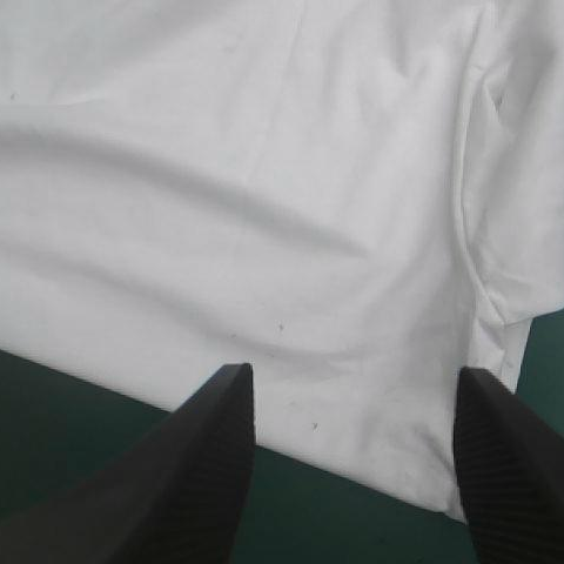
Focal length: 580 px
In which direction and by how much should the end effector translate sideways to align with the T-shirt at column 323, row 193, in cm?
left: 1.4 cm
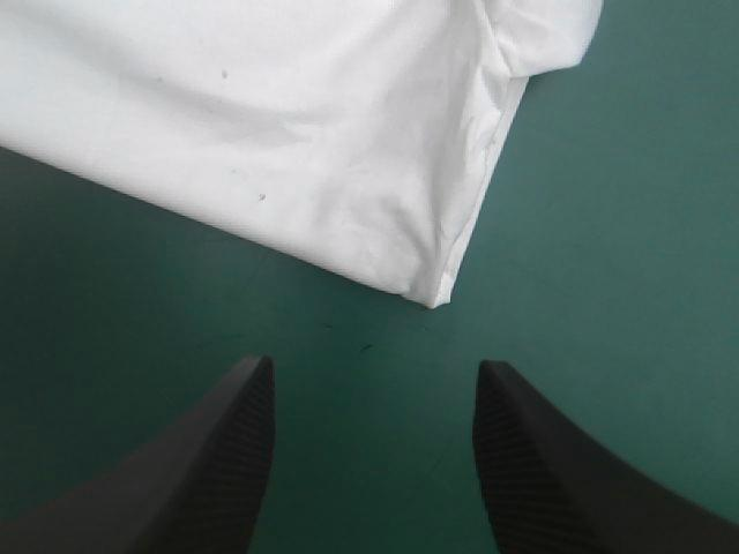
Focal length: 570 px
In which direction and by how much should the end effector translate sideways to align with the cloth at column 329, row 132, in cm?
left: 1.8 cm
